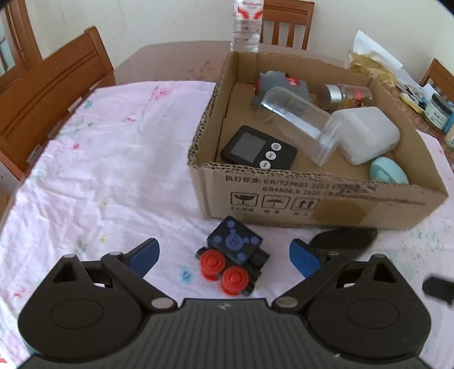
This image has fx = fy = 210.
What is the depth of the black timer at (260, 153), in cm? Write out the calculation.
True size: about 6.8 cm
Edges: (230, 140), (290, 167)
Size in the image = sqrt((290 - 230)^2 + (167 - 140)^2) = 66 px
Depth = focal length * true size / size in the image = 210 * 6.8 / 66 = 21.6 cm
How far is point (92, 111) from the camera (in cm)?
30.6
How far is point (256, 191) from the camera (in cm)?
14.7
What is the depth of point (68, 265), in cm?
7.2
